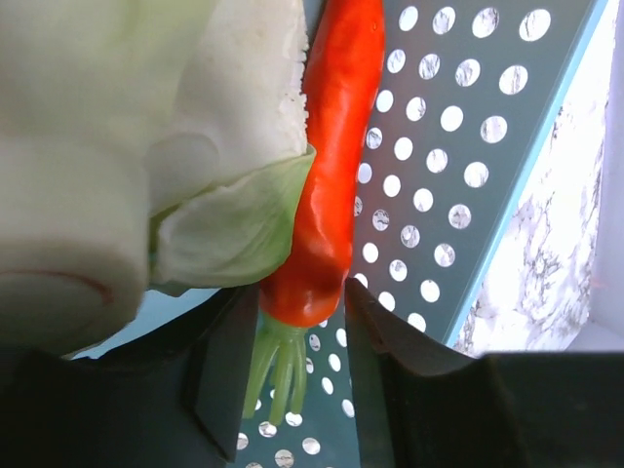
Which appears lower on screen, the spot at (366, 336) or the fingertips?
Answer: The spot at (366, 336)
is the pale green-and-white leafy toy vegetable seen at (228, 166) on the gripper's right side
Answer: No
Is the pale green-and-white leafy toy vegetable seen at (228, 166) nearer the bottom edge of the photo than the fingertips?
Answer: No
